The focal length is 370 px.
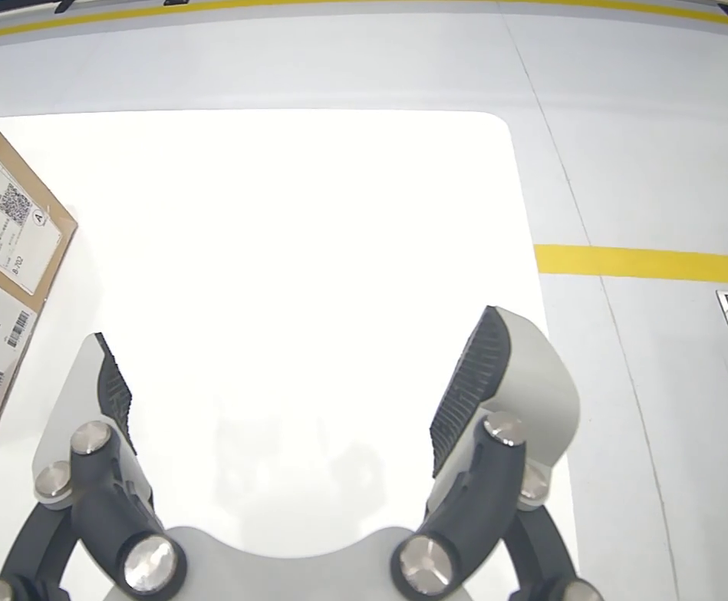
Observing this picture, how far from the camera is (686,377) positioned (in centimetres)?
94.8

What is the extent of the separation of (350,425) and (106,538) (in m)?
0.230

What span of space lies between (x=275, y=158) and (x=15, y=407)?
33.7cm

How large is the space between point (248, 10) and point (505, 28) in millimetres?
1263

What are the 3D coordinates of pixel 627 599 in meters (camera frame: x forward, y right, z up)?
(0.704, 0.489, -0.554)

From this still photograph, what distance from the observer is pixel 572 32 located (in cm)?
174.2

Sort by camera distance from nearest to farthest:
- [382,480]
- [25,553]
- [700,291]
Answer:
[25,553] → [382,480] → [700,291]

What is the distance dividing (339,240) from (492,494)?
299 millimetres

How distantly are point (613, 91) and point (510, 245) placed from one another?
1.643m

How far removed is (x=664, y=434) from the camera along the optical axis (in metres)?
0.867

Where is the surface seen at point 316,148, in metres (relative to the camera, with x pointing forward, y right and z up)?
(0.407, -0.054, 0.162)

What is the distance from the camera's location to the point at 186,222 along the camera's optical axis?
1.160 feet

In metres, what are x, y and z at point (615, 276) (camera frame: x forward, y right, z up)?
(1.106, 0.694, 0.054)

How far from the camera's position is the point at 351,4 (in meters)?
1.808

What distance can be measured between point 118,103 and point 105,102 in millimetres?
67

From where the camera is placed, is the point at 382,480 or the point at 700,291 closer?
the point at 382,480

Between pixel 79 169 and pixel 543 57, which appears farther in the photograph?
pixel 543 57

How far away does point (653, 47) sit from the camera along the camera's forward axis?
1715 millimetres

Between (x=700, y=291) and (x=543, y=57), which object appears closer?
(x=700, y=291)

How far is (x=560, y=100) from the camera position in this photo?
149.8 centimetres

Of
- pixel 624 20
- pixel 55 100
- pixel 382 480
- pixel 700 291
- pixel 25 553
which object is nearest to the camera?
pixel 25 553

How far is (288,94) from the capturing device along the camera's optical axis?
1.462 m

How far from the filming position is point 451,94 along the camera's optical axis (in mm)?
1486
